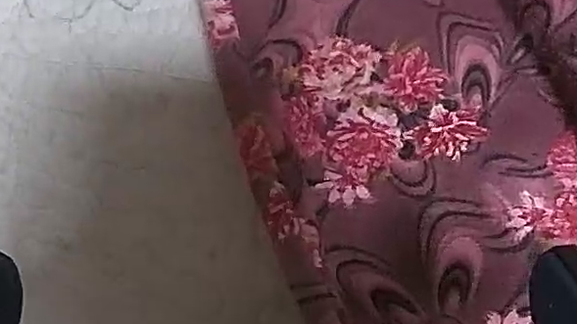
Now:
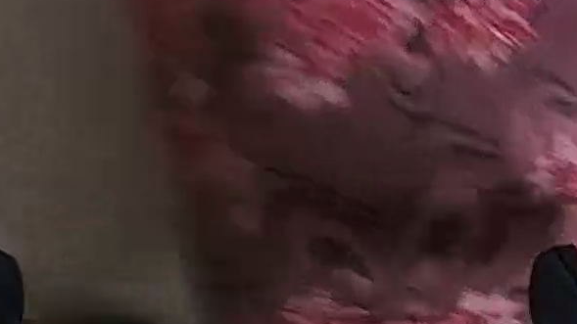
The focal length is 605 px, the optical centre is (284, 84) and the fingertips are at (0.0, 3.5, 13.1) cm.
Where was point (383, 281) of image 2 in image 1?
[426, 313]
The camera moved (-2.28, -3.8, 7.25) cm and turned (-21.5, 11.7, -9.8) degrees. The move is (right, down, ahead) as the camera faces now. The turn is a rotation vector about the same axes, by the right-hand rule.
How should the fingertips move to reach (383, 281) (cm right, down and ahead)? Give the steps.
Same point in image 1: (426, 313)
Lens distortion: noticeable, but triangulation still works here
Without the rotation = (426, 313) rotated by (21.5, -11.7, 9.8) degrees = (275, 83)
Parallax in y = 83 − 281 = -198 px
Pixels from centre = 83 − 84 = -1 px
Depth = (focal length × move down − pixels from centre × move ahead) / parallax = (605 × (-3.8) − (-1) × 7.25) / (-198) = (-2299 − (-7.25)) / (-198) = -2291.75 / (-198) = 11.6 cm
Right of the camera ≈ 2.0 cm
Down from the camera ≈ 4.0 cm
Offset = (right, down, depth) − fingertips = (2.0, 4.0, 11.6) − (0.0, 3.5, 13.1) = (2.0, 0.5, -1.5) cm
Between the fingers? yes
